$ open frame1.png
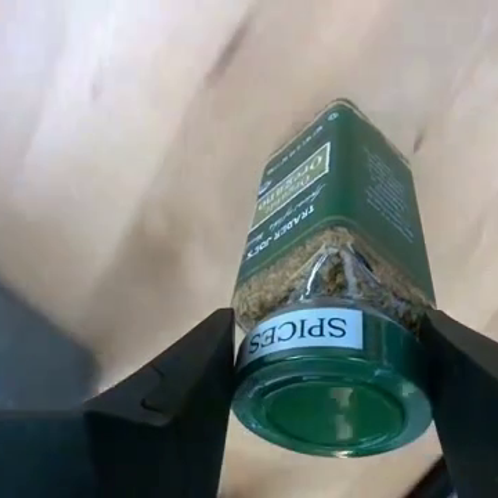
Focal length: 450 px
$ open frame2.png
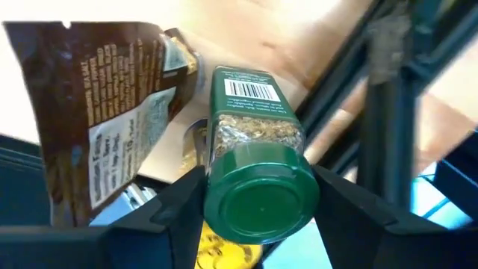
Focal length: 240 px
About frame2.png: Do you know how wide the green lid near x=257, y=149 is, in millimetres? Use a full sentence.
The true width of the green lid near x=257, y=149 is 42 millimetres.
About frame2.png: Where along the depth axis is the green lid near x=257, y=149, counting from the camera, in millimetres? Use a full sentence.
The camera depth at the green lid near x=257, y=149 is 91 millimetres.
